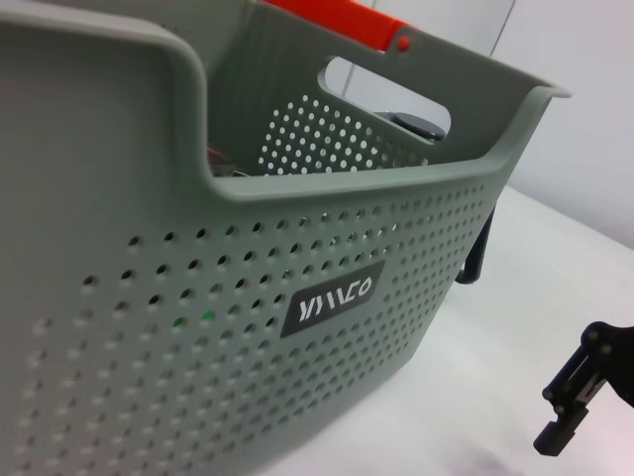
Q1. Camera-to-spot at pixel (256, 231) range, in cm? No need to be exact.
A1. 18 centimeters

Q2. Camera-to-spot at pixel (414, 120) range, in cm? No need to be exact.
A2. 50 centimeters

Q3. Camera-to-spot at pixel (430, 344) range, in cm? No need to be exact.
A3. 43 centimeters

Q4. Camera-to-spot at pixel (195, 335) range, in cm? No need to be exact.
A4. 19 centimeters

Q5. Camera-to-spot at pixel (222, 170) range, in cm? No need to be exact.
A5. 36 centimeters

Q6. Camera-to-spot at pixel (406, 384) range, in cm? No need to be exact.
A6. 38 centimeters

Q7. Is the camera more than 30 centimeters away from the spot at pixel (45, 375)?
A7. No

Q8. In the actual world, the spot at pixel (222, 170) is how far from the spot at pixel (414, 120), in cm? No need to be exact.
A8. 21 centimeters

